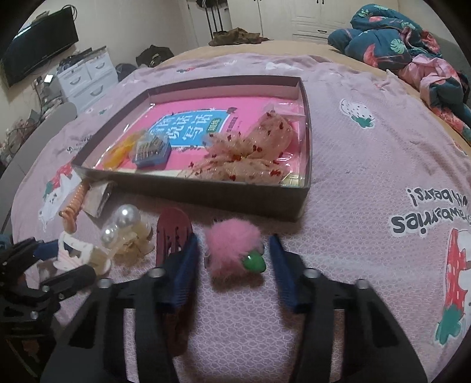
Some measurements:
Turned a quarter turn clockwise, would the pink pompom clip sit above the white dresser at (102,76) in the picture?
No.

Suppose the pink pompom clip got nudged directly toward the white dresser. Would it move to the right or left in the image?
Left.

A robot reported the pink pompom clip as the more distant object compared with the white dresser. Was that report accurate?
No.

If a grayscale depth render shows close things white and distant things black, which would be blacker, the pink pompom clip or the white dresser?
The white dresser.

